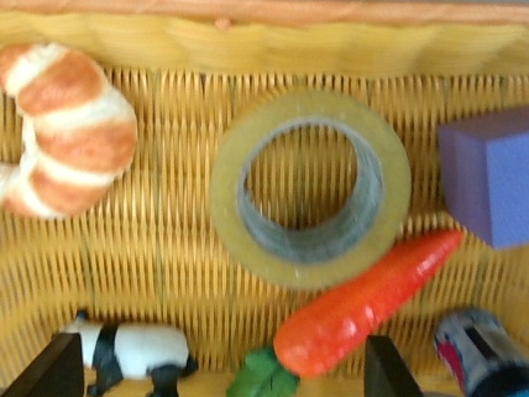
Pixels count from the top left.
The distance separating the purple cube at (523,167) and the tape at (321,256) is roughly 11.7 centimetres.
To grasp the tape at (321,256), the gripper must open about 10.9 centimetres.
